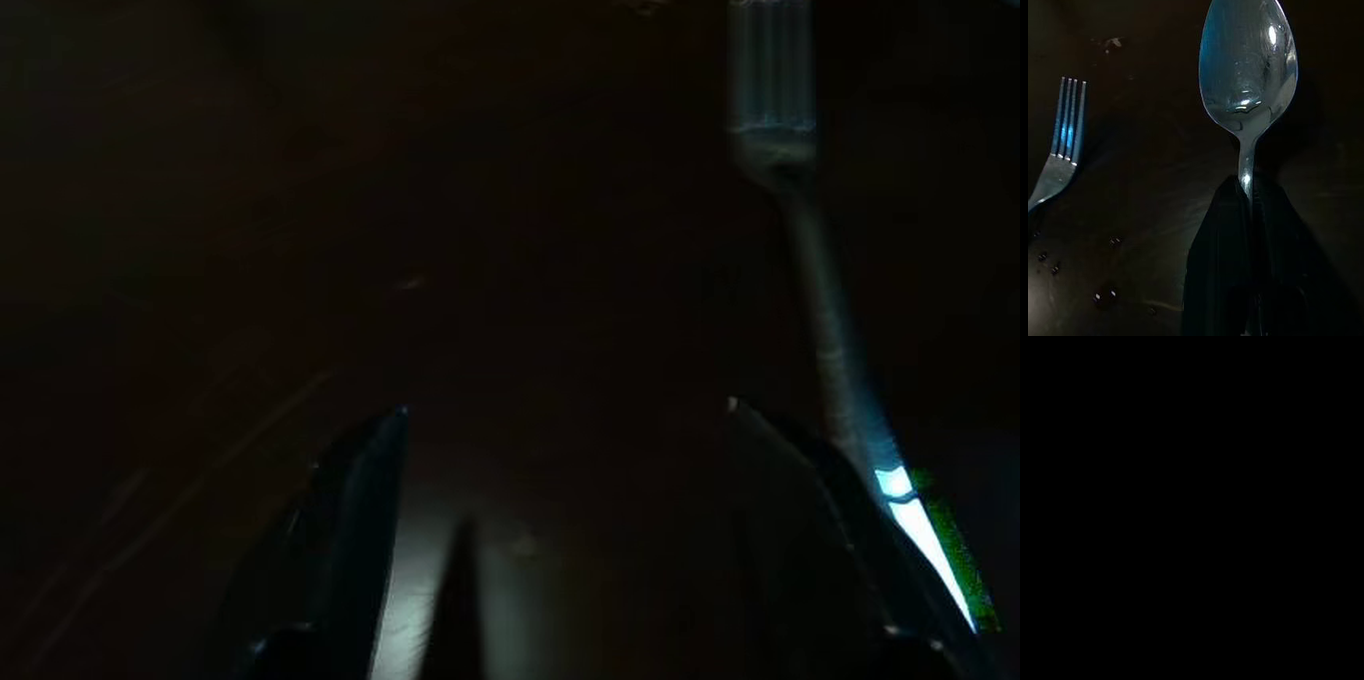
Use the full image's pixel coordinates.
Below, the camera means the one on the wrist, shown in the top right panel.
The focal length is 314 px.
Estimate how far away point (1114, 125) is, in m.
0.157
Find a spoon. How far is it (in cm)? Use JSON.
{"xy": [1248, 55], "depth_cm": 12.2}
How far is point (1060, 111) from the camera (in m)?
0.163
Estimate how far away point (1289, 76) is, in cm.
11.4
